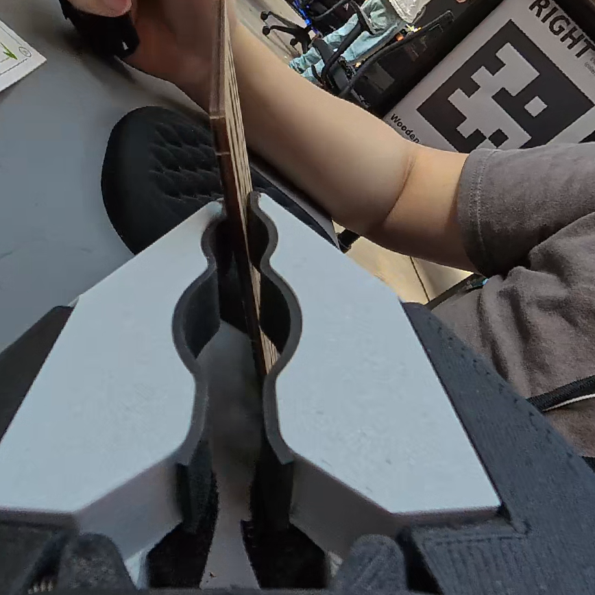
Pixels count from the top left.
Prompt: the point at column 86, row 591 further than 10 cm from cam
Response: no

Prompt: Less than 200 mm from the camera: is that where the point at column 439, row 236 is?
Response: no

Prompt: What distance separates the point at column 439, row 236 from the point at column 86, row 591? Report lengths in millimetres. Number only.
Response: 422

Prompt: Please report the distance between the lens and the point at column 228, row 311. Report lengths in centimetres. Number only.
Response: 25.7

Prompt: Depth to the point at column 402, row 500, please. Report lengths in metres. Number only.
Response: 0.069

